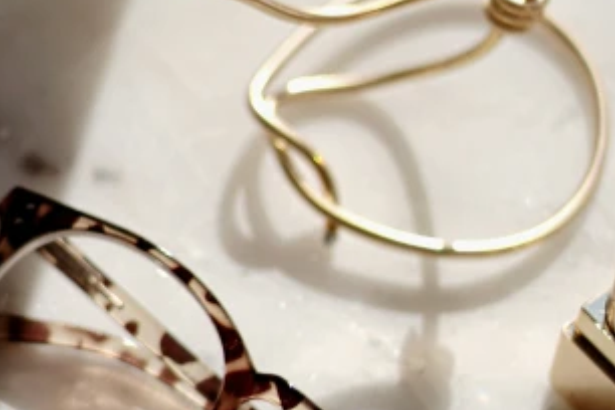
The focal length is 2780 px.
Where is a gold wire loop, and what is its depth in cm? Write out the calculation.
Location: (344, 83)
Opposite edges: (252, 107), (605, 139)
Span in pixels = √((605 - 252)² + (139 - 107)²) = 354 px
Real span ≈ 6.5 cm
Distance = focal length · real span / span in pixels = 2780 · 6.5 / 354 = 51.0 cm
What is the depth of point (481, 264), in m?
0.51
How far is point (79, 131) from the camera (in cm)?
51.8
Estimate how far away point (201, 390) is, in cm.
48.9
